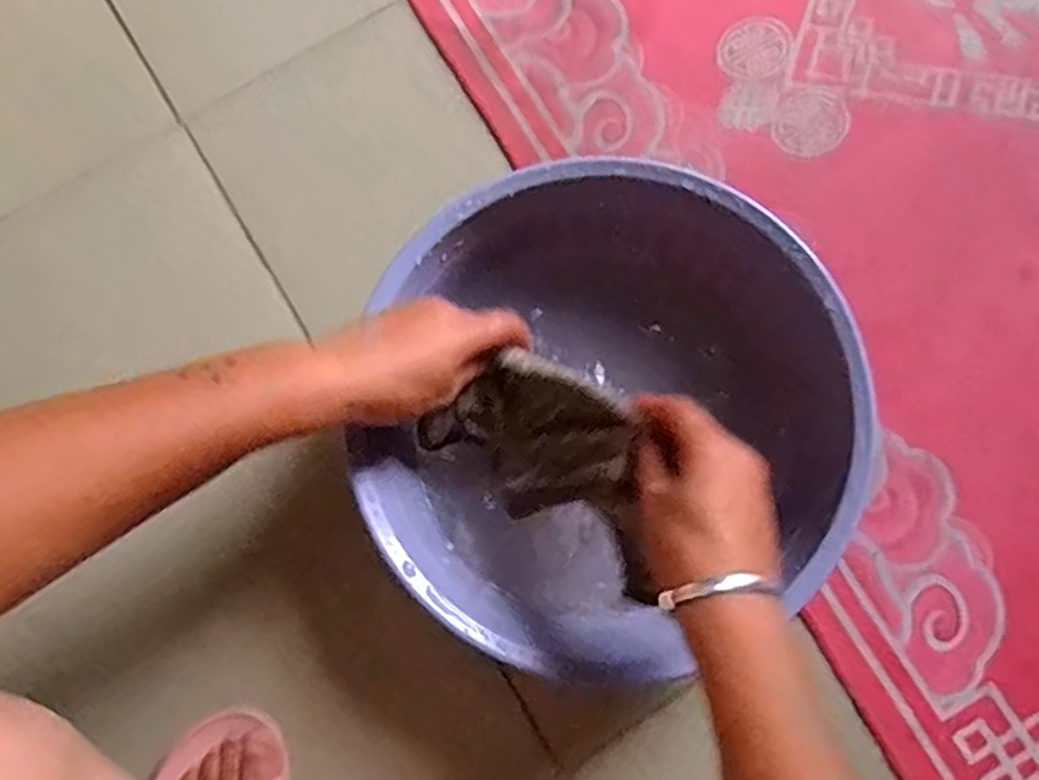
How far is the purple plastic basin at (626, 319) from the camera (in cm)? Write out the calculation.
Endpoints: (345, 434), (878, 434)
Real size ≈ 37.2 cm
Size in the image = 878 − 345 = 533 px
Focal length ≈ 740 px
Distance from the camera = focal length × real size ÷ size in the image = 740 × 37.2 ÷ 533 = 51.6 cm
